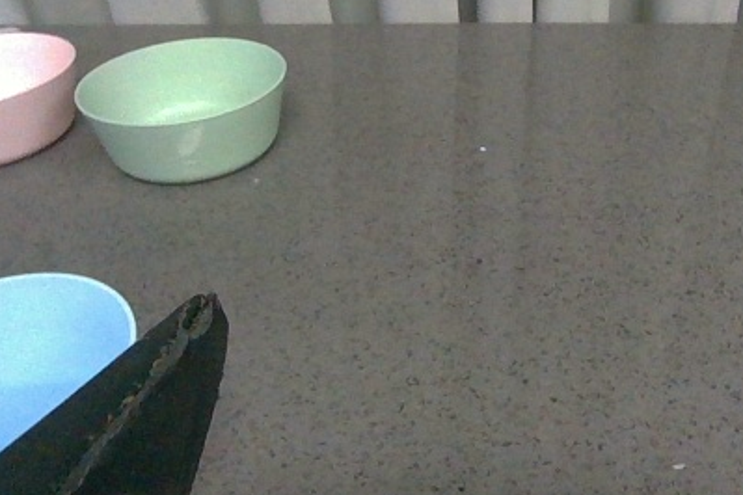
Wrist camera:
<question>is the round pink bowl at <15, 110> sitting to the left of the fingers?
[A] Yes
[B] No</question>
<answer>A</answer>
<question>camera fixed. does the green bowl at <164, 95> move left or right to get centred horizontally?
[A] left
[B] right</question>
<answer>B</answer>
